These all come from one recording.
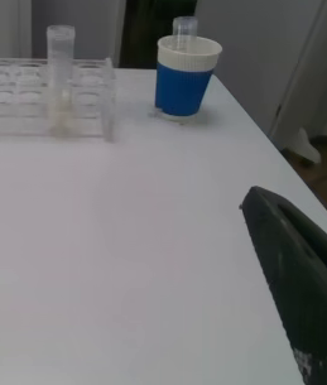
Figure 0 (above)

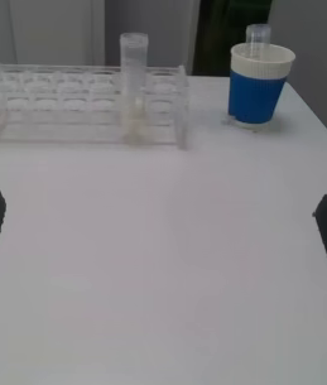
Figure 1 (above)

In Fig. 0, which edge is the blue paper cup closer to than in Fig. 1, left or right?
left
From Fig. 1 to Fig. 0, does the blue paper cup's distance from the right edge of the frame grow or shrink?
grow
